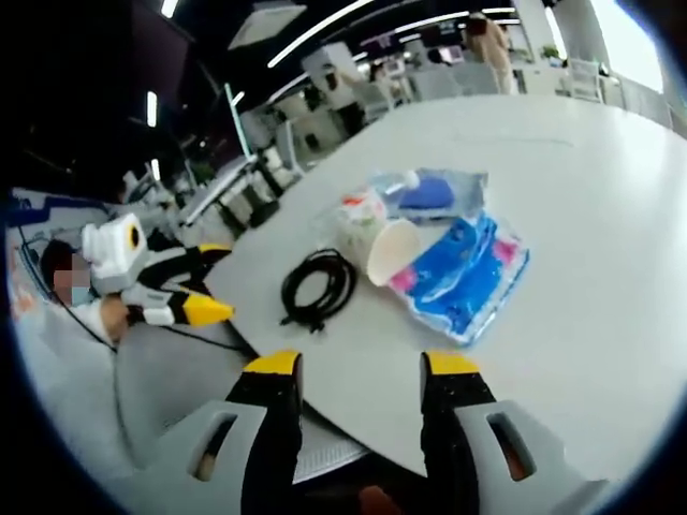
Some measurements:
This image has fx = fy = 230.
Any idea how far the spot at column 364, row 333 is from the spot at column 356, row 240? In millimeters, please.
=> 97
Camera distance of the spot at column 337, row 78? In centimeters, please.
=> 268.2
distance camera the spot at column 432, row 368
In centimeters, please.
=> 8.4
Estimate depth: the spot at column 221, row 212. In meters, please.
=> 1.615
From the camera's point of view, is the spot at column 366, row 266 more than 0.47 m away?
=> no
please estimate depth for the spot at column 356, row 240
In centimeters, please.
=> 24.3
